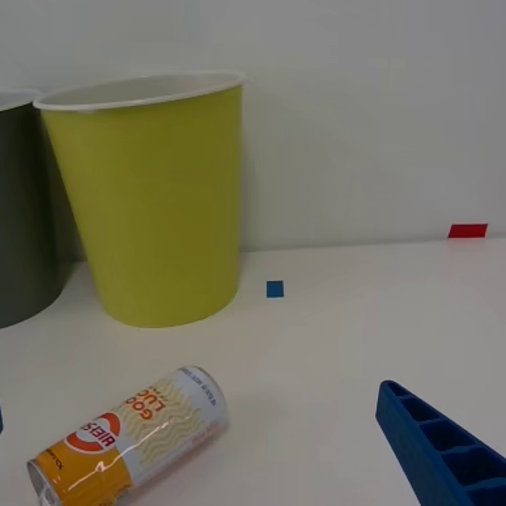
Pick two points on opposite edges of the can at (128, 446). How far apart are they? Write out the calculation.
Physical size ≈ 5.2 cm
Edges: (106, 413), (151, 480)
Size in pixels = sqrt((151 - 106)^2 + (480 - 413)^2) = 81 px
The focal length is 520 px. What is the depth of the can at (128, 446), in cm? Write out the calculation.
Distance from the camera = focal length * physical size / size in pixels = 520 * 5.2 / 81 = 33.4 cm
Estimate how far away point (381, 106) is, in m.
0.582
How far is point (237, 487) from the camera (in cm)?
34.1
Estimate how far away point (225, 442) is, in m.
0.376
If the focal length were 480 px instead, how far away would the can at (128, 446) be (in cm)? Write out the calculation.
Distance from the camera = focal length * physical size / size in pixels = 480 * 5.2 / 81 = 30.8 cm
